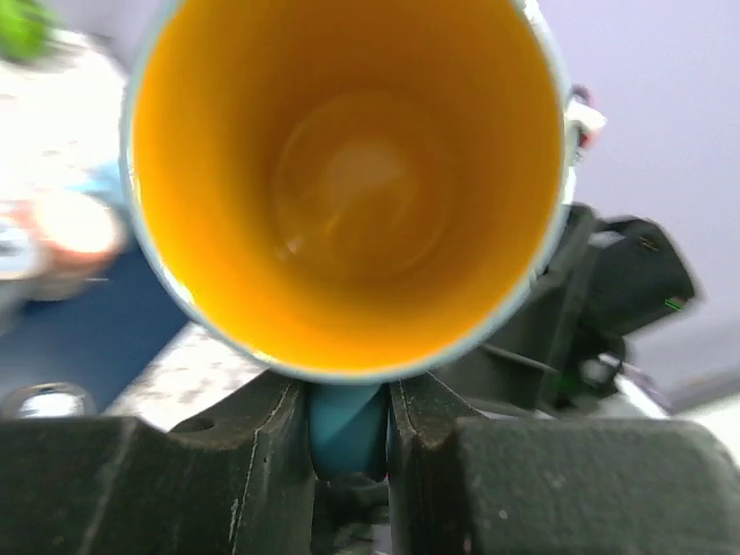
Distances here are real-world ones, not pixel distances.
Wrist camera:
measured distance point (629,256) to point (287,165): 21.5 centimeters
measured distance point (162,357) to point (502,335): 46.4 centimeters
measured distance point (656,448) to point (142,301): 60.9 centimeters
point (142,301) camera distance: 55.8 centimeters
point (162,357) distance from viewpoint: 54.2 centimeters
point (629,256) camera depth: 26.5 centimeters
